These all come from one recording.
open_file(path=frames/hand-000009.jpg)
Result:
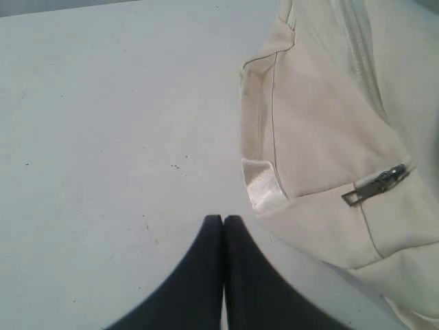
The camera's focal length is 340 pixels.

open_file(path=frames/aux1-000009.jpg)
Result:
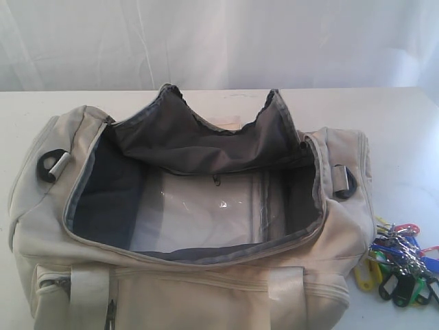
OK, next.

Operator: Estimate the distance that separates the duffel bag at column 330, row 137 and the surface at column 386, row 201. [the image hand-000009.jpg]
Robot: around 0.071 metres
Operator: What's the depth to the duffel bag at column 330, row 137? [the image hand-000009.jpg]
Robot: around 0.261 metres
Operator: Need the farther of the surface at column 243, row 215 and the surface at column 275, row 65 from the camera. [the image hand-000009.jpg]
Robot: the surface at column 275, row 65
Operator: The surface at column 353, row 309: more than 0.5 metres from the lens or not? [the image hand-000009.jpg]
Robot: nope
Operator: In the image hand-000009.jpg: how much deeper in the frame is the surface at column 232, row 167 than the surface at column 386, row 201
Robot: around 0.127 metres
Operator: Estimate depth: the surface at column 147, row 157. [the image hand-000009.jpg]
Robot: around 0.353 metres
